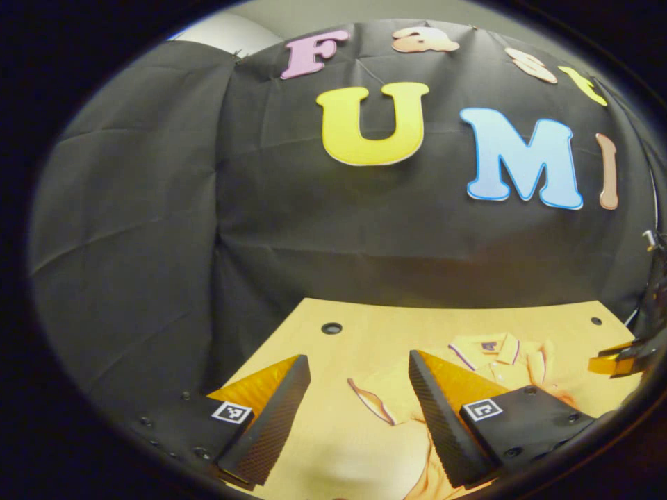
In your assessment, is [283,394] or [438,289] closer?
[283,394]

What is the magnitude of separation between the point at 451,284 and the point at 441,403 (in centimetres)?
41.9

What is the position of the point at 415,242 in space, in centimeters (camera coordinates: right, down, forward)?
(16.6, -1.8, 43.2)

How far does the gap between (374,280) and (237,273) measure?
0.372 m

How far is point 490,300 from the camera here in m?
0.409

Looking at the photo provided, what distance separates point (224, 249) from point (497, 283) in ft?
2.337

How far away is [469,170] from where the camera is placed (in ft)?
1.184

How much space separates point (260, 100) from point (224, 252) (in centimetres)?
49.7

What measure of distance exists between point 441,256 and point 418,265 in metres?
0.054

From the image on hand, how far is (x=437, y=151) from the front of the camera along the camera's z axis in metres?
0.369

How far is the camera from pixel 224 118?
1.577 feet

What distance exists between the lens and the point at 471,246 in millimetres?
398

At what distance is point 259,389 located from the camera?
0.295ft

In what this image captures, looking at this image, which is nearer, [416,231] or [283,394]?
[283,394]

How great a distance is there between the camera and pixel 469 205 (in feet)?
1.244

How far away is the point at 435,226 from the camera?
41.2 cm

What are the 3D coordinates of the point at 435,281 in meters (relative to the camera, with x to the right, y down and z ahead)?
(0.219, 0.078, 0.440)

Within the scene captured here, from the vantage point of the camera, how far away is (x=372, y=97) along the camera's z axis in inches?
14.79

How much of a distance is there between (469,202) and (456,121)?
0.204 m

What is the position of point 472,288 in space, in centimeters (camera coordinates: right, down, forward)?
(30.8, 9.7, 41.8)

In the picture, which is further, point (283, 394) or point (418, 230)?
point (418, 230)
